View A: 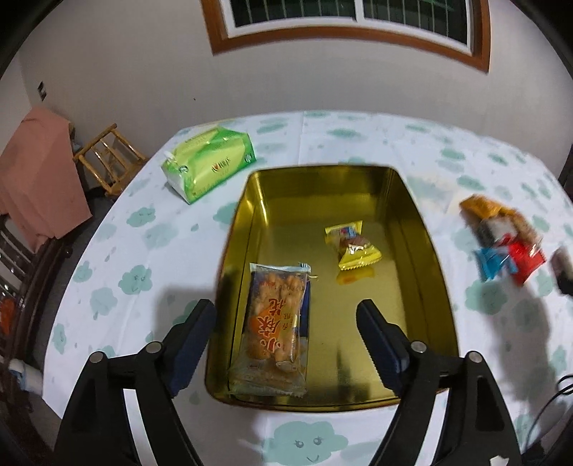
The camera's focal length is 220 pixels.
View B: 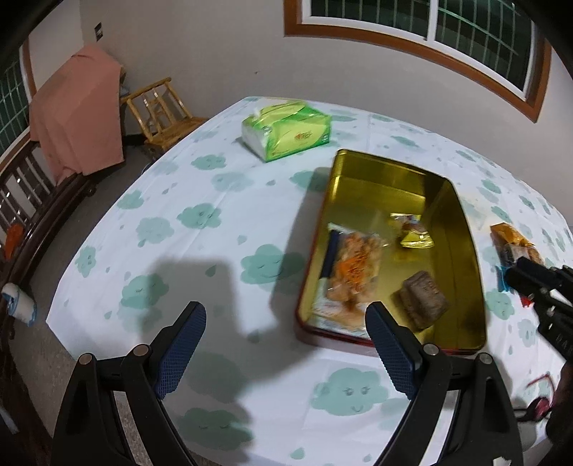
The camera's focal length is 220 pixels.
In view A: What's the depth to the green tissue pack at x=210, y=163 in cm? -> 29.5
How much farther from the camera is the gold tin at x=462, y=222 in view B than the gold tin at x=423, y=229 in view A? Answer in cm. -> 3.0
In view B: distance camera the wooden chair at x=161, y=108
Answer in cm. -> 117.9
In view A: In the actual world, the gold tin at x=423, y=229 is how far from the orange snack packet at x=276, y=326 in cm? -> 15.1
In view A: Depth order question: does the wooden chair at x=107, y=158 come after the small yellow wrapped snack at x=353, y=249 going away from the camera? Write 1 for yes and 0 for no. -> 1
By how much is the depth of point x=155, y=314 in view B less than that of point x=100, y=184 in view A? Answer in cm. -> 78.8
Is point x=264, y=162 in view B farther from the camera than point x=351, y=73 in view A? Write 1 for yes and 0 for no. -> 0
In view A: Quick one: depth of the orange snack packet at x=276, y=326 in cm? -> 14.9
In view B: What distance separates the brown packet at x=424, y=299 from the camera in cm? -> 17.1
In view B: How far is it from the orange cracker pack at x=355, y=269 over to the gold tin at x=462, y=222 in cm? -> 16.3
